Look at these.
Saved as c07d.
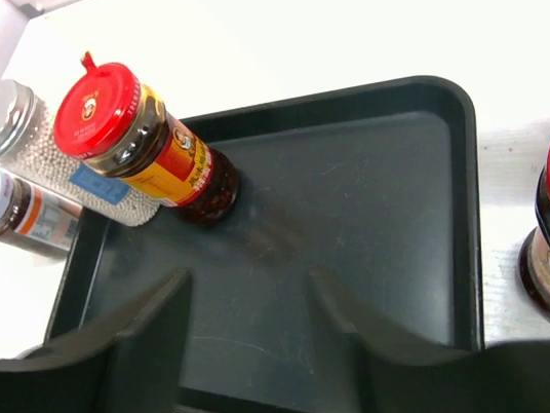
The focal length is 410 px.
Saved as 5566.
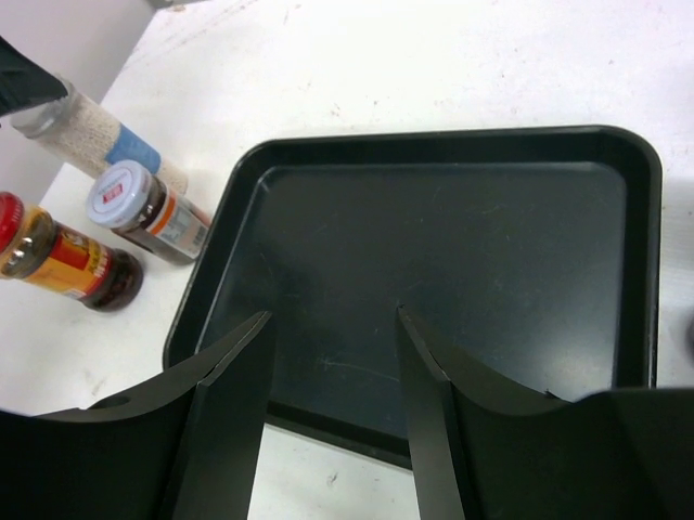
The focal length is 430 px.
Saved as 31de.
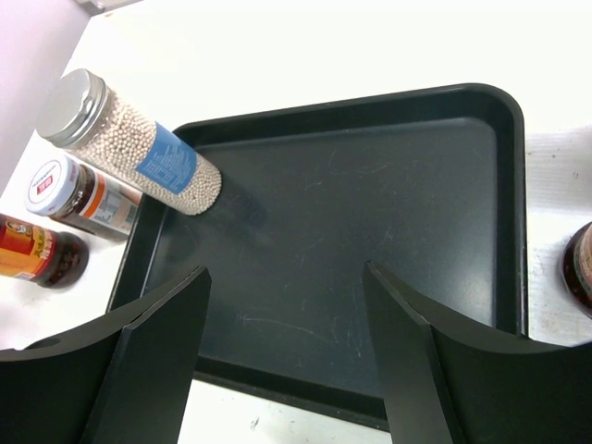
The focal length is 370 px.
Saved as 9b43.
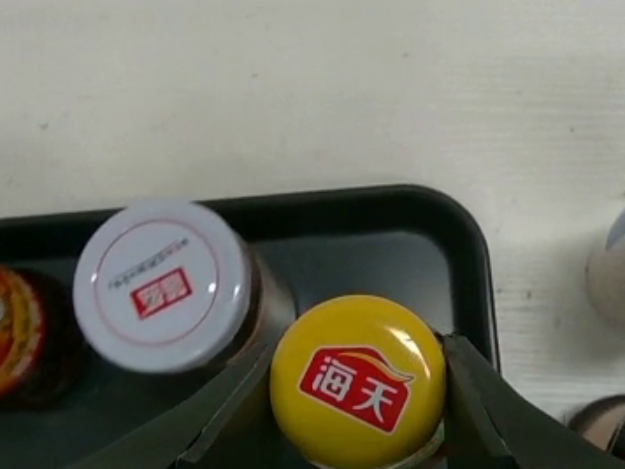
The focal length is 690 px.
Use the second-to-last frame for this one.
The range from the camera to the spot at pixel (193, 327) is 129 mm.
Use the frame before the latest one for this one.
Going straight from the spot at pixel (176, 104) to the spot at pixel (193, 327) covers 389 mm.
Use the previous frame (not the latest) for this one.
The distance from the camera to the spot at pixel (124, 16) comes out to 602 mm.
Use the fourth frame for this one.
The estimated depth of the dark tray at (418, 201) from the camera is 316 mm.
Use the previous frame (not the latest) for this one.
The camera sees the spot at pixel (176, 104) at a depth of 450 mm.
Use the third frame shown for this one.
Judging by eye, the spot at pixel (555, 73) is 265 mm from the camera.
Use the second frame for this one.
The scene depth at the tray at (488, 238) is 308 mm.
